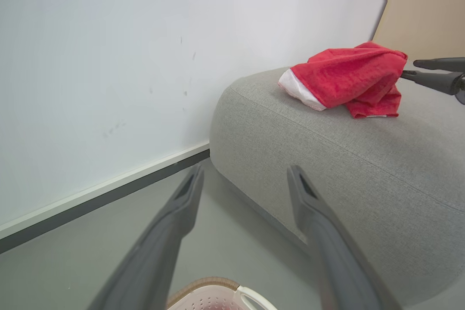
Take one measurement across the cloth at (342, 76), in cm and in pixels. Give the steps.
Physical span ≈ 17.4 cm
Opposite edges: (290, 68), (394, 85)
Apparent span = √((394 − 290)² + (85 − 68)²) = 105 px
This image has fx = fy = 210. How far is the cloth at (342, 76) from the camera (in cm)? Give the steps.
Depth = focal length × physical span / apparent span = 210 × 17.4 / 105 = 34.8 cm
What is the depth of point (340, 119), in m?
0.369
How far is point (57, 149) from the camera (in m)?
0.407
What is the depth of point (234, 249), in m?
0.510
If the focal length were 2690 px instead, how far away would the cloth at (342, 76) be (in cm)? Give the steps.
Depth = focal length × physical span / apparent span = 2690 × 17.4 / 105 = 445.8 cm
